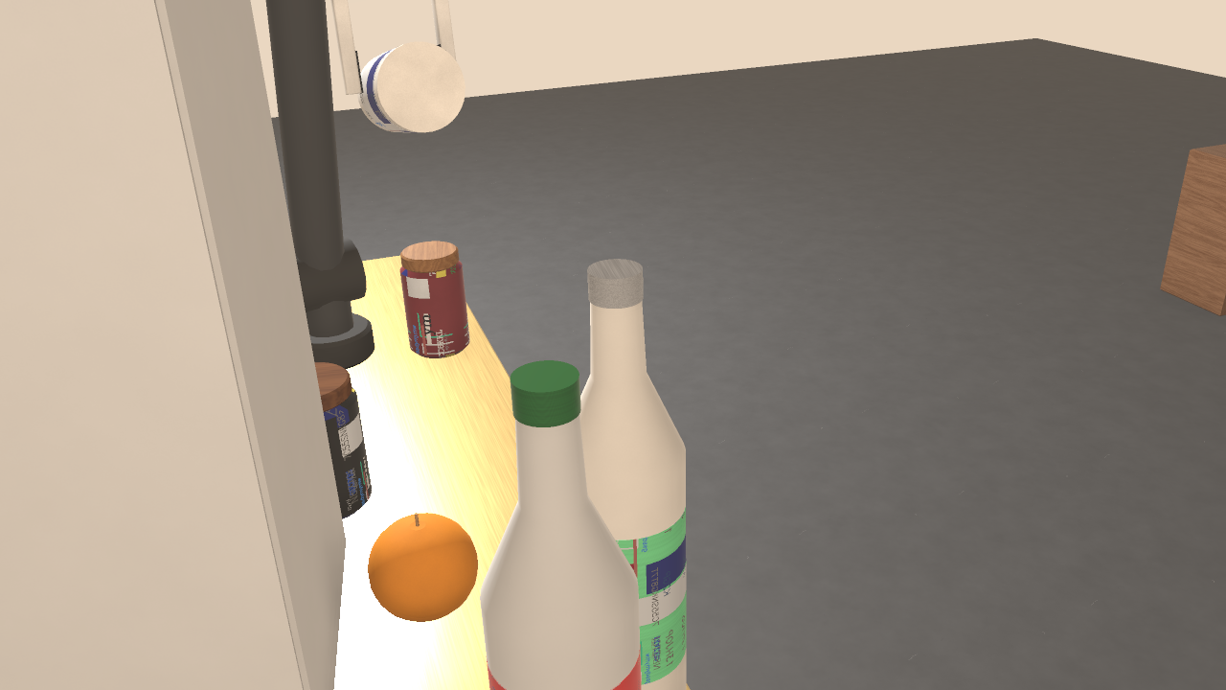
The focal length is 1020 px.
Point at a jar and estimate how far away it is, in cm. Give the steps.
Position in the image: (434, 299)
Opposite edges: (427, 241), (442, 357)
Apparent size = sqrt((442 - 427)^2 + (357 - 241)^2) = 117 px
True size: about 12.9 cm
Distance from the camera = focal length * true size / apparent size = 1020 * 12.9 / 117 = 112.5 cm
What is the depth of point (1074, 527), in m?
1.817
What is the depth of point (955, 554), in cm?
175.9
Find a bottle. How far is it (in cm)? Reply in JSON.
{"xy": [557, 558], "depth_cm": 45.7}
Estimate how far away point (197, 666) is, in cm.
57.8
